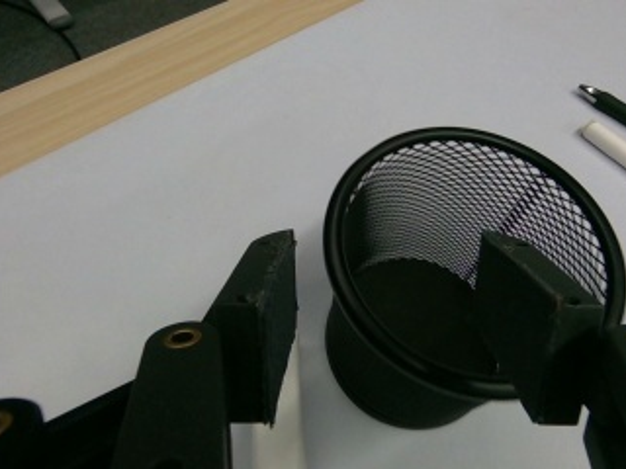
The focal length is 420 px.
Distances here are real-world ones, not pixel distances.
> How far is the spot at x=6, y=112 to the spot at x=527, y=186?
32.3 centimeters
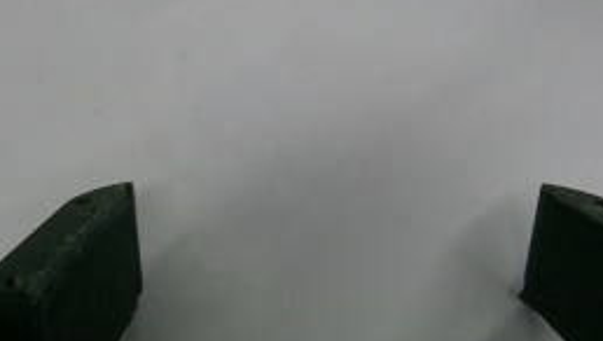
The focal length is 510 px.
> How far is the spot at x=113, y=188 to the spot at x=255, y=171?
3.9 centimeters
